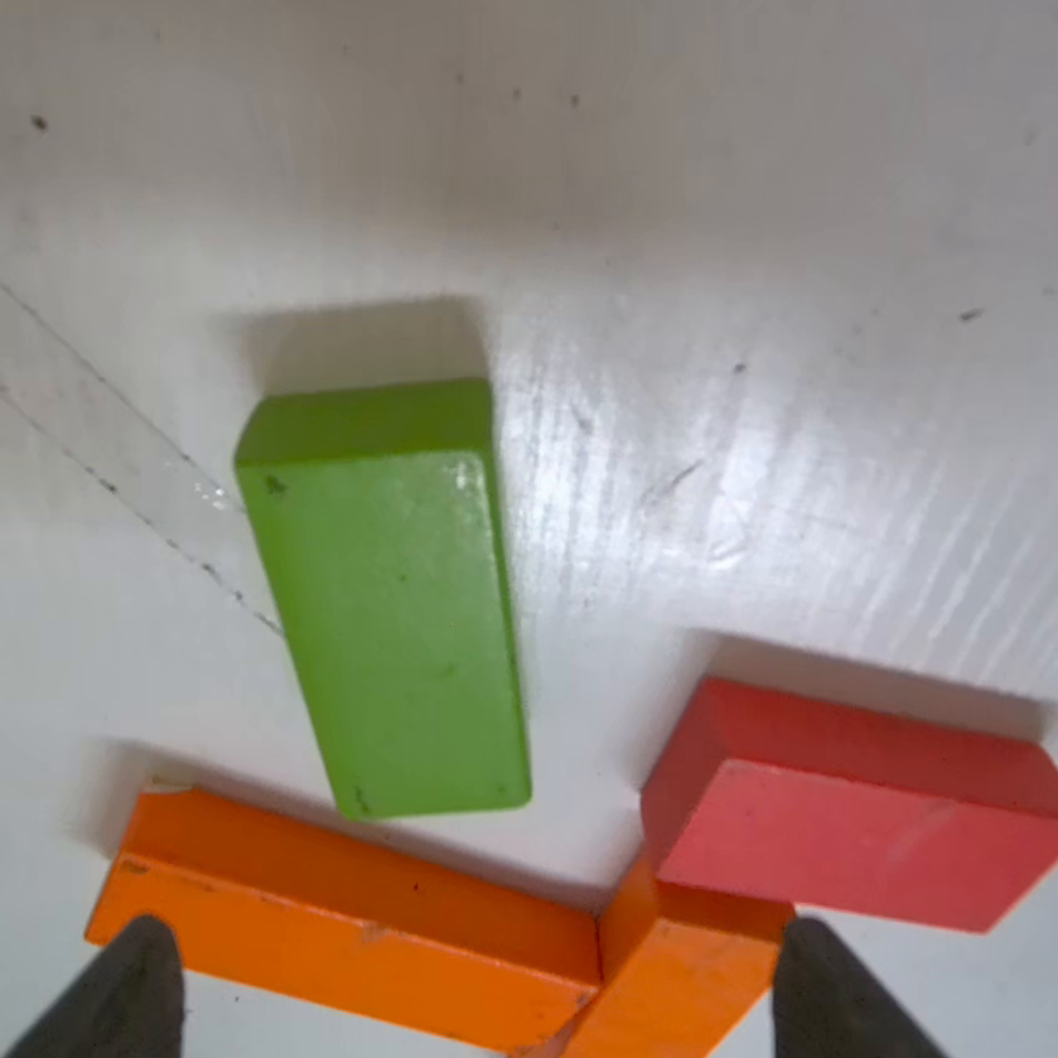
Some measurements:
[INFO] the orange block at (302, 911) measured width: 31 mm
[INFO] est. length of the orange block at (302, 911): 87 mm
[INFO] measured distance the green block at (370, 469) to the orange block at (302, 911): 86 mm
